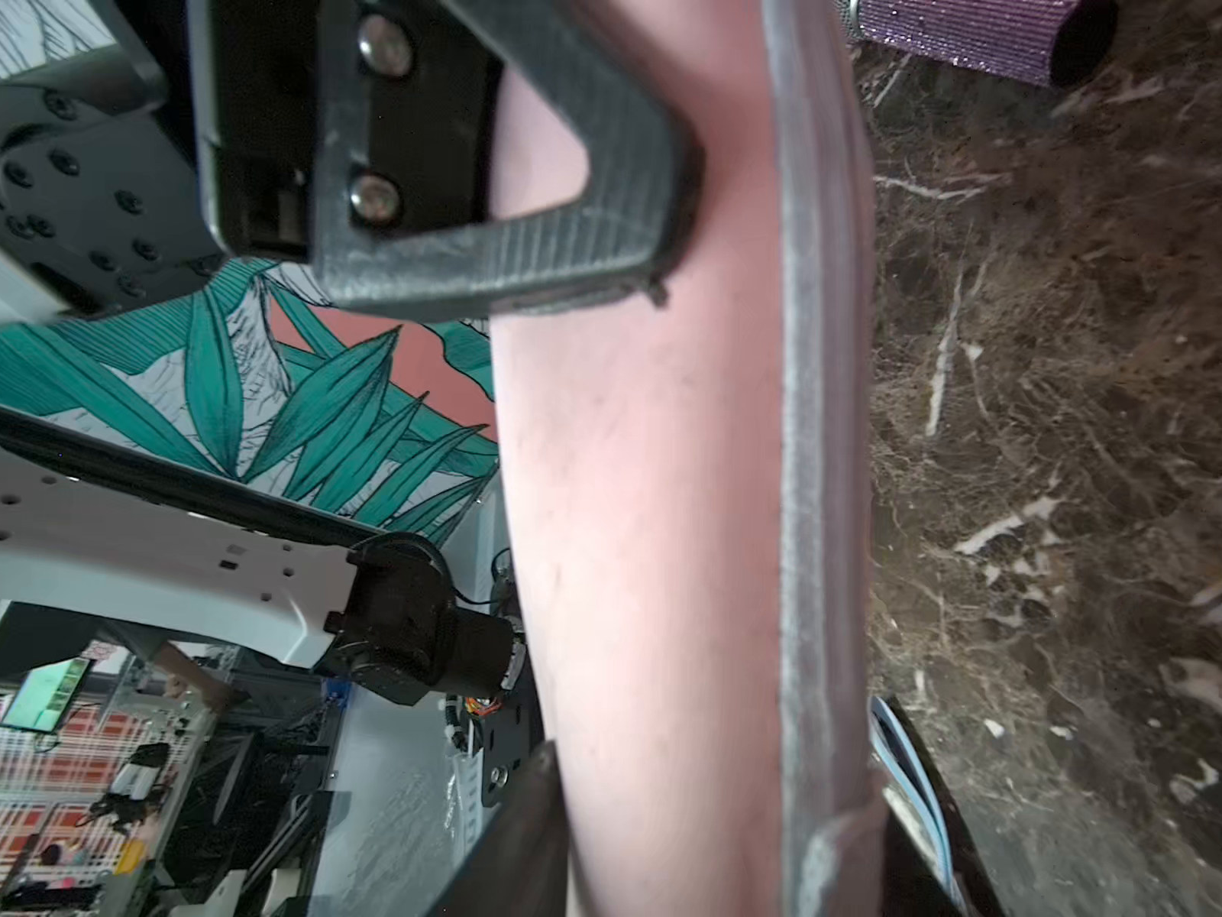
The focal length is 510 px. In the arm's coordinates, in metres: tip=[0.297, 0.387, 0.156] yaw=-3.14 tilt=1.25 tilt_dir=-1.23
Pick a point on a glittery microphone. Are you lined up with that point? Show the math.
Glittery microphone: at (1041, 43)
Spot straight below the gripper: (978, 824)
Offset right in the picture ≈ 0.136 m
Offset up in the picture ≈ 0.279 m
Picture right, in the arm's axes = (cos(yaw), sin(yaw)) = (cos(-3.14), sin(-3.14)) = (-1.000, -0.002)
Picture up, in the arm's axes = (-sin(yaw), cos(yaw)) = (0.002, -1.000)
Move = offset right × picture right + offset up × picture up = 0.136 × (-1.000, -0.002) + 0.279 × (0.002, -1.000) = (-0.135, -0.279) m
New position = tip + move = (0.297, 0.387) + (-0.135, -0.279) = (0.162, 0.108) m
Distance to move = √((-0.135)² + (-0.279)²) = 0.310 m
Lined up (within 0.02 m)? 0.310 ≥ 0.02, so no
